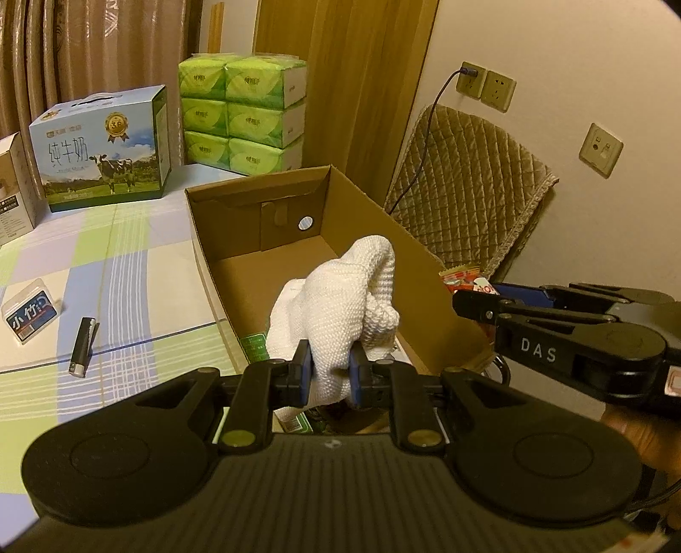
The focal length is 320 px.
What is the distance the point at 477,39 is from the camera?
1.963 ft

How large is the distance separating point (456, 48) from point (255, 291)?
810 mm

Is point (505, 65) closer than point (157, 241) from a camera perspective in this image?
No

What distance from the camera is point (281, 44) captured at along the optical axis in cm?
56.4

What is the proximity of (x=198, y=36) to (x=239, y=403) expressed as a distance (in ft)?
5.029

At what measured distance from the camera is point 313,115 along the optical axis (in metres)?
0.733

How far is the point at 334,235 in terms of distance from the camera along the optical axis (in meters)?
0.495

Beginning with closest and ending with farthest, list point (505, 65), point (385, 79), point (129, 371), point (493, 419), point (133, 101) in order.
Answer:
point (493, 419)
point (129, 371)
point (133, 101)
point (505, 65)
point (385, 79)

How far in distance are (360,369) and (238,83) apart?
576 mm

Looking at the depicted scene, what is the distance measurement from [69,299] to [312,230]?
0.407 m

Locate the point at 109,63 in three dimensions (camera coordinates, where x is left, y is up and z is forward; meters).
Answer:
(0.920, 0.857, 0.850)

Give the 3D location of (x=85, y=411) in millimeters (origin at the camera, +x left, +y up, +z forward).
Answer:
(279, -159, 252)

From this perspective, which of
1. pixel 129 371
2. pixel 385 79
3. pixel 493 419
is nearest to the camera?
pixel 493 419

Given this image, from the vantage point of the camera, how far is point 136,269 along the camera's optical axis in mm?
416

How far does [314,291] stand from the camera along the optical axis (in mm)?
148

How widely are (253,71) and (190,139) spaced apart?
24.2cm

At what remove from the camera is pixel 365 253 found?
0.166 metres

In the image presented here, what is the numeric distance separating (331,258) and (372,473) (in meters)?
0.453

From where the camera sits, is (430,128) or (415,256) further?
(430,128)

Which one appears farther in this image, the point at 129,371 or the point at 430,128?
the point at 430,128

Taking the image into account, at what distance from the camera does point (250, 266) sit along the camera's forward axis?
0.457m

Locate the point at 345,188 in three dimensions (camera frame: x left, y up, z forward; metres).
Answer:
(-0.018, 0.114, 0.432)

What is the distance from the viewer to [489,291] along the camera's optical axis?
0.204 metres
